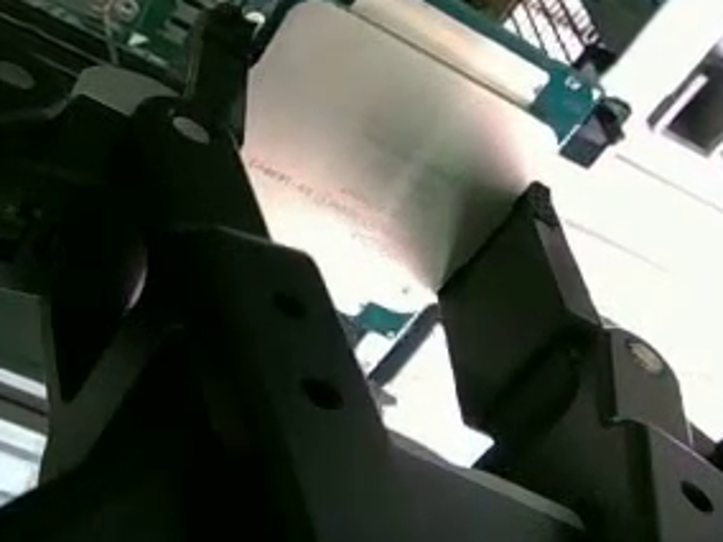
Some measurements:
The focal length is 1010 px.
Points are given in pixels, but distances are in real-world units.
* **Euclidean distance pixel <686, 334> to pixel <329, 507>:** 47.7 cm
* **camera proximity pixel <398, 138> vs pixel <248, 365>:** Pixel <248, 365>
* **pixel <248, 365>–pixel <658, 49> distance:** 18.3 cm
* **pixel <174, 164> depth:** 10.4 cm
* **depth at pixel <253, 446>:** 7.5 cm
* **pixel <686, 334> camera depth:** 52.0 cm
* **camera-to-pixel <329, 507> distance:** 7.1 cm
* **range to pixel <658, 49>:** 23.6 cm
